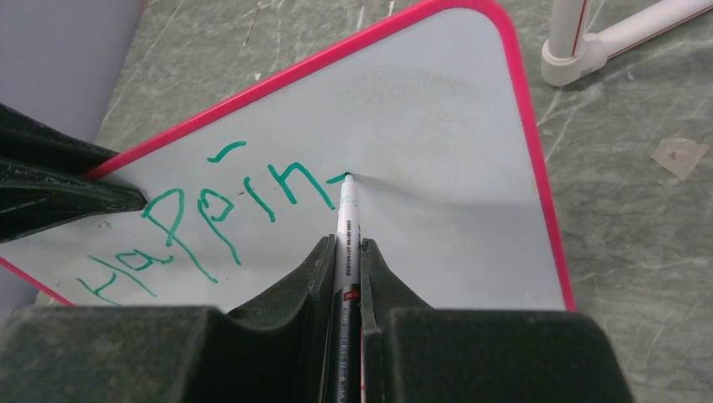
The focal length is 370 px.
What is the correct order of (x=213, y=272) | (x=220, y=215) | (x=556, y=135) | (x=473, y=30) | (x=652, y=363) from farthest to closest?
(x=556, y=135) → (x=652, y=363) → (x=213, y=272) → (x=220, y=215) → (x=473, y=30)

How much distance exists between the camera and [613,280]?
0.977 feet

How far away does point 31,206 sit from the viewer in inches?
7.22

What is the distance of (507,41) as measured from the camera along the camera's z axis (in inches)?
5.52

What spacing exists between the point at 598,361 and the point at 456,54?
137 millimetres

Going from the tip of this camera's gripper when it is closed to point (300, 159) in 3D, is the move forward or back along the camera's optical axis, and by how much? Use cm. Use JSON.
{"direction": "forward", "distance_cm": 3.4}

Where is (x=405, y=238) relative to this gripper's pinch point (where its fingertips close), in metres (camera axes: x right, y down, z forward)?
(0.030, 0.003, 0.062)

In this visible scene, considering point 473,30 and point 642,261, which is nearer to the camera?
point 473,30

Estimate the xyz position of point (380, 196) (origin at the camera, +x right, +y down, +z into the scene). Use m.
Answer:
(0.009, -0.002, 0.194)

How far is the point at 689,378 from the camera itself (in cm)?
26.7

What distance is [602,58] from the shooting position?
1.044 ft

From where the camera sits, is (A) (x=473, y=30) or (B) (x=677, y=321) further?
(B) (x=677, y=321)

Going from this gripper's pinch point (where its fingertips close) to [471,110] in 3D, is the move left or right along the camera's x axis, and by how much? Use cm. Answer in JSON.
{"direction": "right", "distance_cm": 5.3}

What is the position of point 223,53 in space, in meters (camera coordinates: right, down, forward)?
(-0.213, -0.223, 0.551)

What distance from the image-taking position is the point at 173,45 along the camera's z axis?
0.607 m

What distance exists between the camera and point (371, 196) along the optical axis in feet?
0.638

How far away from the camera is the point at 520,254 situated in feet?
0.695

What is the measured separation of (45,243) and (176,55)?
46.1cm

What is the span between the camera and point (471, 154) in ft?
0.568

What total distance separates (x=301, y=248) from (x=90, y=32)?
0.680 meters

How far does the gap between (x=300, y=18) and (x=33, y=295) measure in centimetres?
64.3

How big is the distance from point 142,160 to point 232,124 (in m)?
0.058

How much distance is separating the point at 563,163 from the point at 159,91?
597 millimetres

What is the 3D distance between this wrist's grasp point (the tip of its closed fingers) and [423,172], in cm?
5.8

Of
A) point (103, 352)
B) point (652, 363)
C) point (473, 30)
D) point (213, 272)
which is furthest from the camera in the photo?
point (652, 363)

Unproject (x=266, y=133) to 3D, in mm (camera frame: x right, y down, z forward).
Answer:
(-46, -32, 176)

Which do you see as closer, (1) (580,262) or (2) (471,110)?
(2) (471,110)
